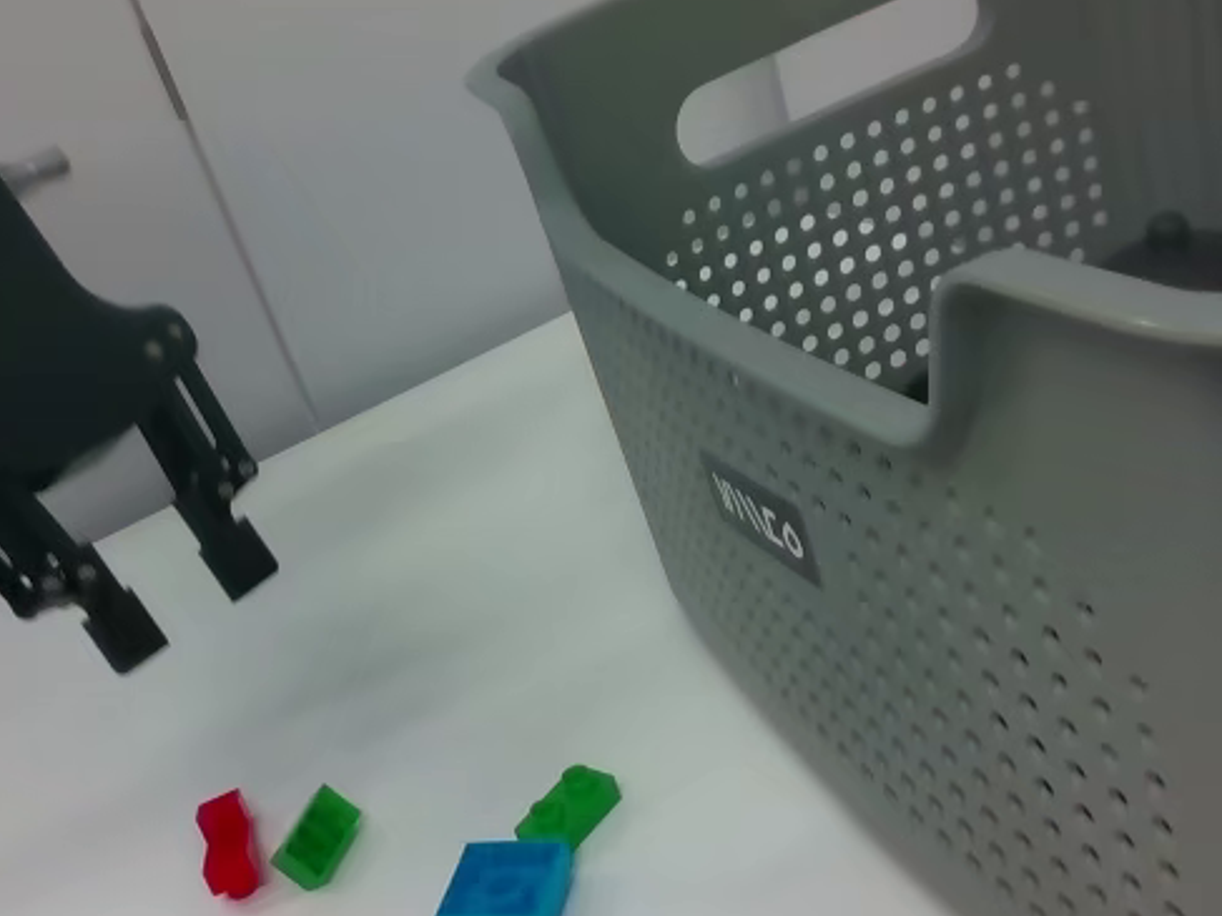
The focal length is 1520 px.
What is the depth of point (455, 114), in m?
0.782
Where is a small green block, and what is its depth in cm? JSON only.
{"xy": [309, 857], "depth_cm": 47.6}
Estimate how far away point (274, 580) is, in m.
0.670
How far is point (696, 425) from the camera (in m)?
0.384
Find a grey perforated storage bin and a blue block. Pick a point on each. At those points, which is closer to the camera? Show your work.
Grey perforated storage bin: pixel (962, 588), depth: about 28.1 cm
Blue block: pixel (510, 887), depth: about 42.5 cm
Compare the depths: 28.1 < 42.5
Answer: grey perforated storage bin
